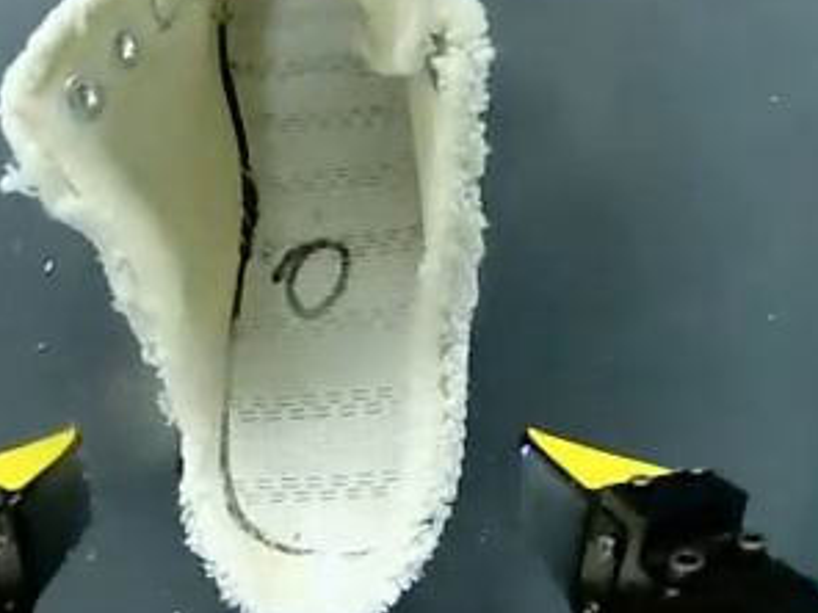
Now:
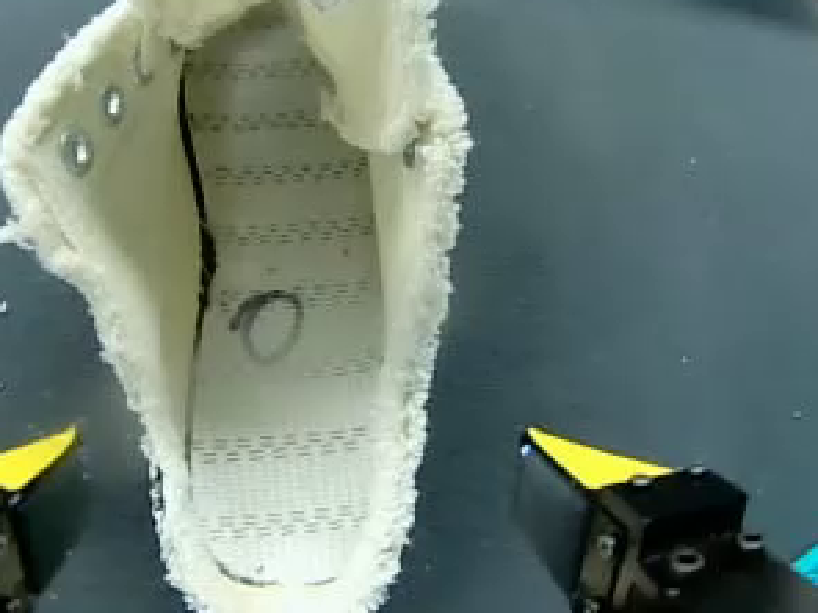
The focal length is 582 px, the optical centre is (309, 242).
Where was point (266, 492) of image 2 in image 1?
[307, 454]
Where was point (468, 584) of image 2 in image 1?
[522, 560]
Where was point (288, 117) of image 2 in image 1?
[333, 60]
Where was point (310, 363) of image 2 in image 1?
[356, 316]
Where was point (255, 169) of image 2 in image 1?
[300, 116]
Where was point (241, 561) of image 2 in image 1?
[278, 527]
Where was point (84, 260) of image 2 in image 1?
[89, 206]
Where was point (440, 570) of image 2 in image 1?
[494, 541]
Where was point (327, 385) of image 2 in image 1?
[373, 340]
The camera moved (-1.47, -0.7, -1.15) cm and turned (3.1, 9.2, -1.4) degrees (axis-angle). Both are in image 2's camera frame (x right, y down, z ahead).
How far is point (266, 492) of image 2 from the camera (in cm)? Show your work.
Match in image 1: (307, 454)
Lens distortion: too large to triangulate
Depth by eye ≈ 16.4 cm
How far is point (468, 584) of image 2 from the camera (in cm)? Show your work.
Match in image 1: (522, 560)
Lens distortion: too large to triangulate
Depth by eye ≈ 16.4 cm
